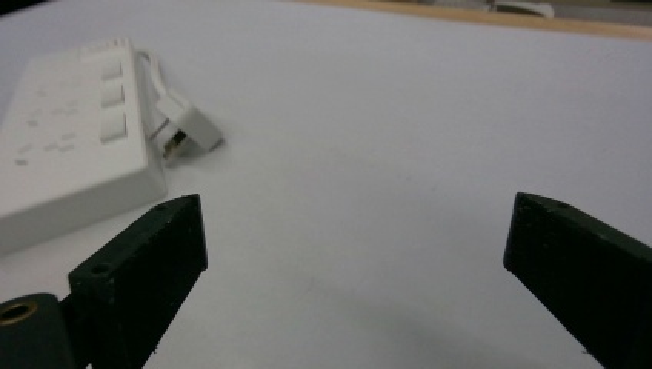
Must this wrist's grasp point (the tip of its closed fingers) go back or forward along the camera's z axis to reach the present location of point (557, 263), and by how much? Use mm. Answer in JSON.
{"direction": "back", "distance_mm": 35}

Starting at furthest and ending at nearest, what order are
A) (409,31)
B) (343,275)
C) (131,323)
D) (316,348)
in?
(409,31) → (343,275) → (316,348) → (131,323)

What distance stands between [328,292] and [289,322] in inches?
0.79

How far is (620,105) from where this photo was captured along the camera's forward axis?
22.1 centimetres

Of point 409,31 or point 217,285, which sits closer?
point 217,285

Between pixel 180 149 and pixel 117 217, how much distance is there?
5.3 cm

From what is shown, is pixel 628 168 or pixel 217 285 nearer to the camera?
pixel 217 285

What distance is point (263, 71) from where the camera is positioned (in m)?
0.295

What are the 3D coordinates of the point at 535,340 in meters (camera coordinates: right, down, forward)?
(0.080, 0.059, 0.125)

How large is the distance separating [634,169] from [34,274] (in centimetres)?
31.8

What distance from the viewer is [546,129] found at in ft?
0.687

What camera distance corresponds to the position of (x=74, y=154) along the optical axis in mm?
189

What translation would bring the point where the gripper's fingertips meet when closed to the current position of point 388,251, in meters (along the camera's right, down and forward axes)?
(0.021, 0.025, 0.045)

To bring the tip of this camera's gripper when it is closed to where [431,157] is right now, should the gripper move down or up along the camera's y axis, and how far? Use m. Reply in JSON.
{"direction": "up", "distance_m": 0.022}

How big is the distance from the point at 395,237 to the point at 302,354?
68 mm

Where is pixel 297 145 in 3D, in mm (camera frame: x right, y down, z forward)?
(-18, -25, 218)

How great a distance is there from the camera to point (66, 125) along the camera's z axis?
211 mm

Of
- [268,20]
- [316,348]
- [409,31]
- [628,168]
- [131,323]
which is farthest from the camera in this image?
[268,20]

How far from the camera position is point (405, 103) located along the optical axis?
0.242 meters

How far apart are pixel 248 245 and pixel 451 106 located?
0.551ft

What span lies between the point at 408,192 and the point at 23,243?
0.675ft

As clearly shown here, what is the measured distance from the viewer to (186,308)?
14.5 cm

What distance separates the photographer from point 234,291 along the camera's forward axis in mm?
149

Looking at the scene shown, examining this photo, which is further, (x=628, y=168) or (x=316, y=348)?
(x=628, y=168)

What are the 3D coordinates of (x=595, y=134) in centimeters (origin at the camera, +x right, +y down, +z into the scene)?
(16.5, -3.0, 20.3)

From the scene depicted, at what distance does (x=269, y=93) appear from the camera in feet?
0.876

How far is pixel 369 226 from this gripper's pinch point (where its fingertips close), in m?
0.059
